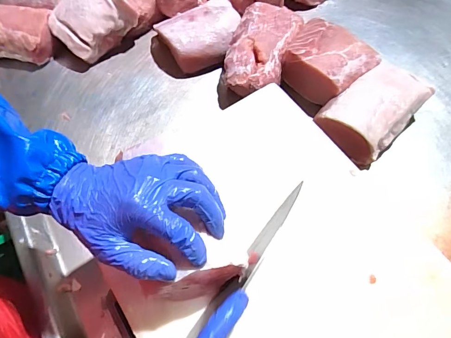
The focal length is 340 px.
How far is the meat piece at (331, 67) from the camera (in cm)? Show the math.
Opposite edges: (302, 25), (366, 72)
Physical size ~ 14.3 cm
Apparent size = sqrt((366 - 302)**2 + (72 - 25)**2) = 79 px
Distance = focal length * physical size / apparent size = 340 * 14.3 / 79 = 61.5 cm
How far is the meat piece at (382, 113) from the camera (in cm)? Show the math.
Opposite edges: (336, 145), (409, 73)
Physical size ~ 17.3 cm
Apparent size = sqrt((409 - 336)**2 + (145 - 73)**2) = 103 px
Distance = focal length * physical size / apparent size = 340 * 17.3 / 103 = 57.1 cm
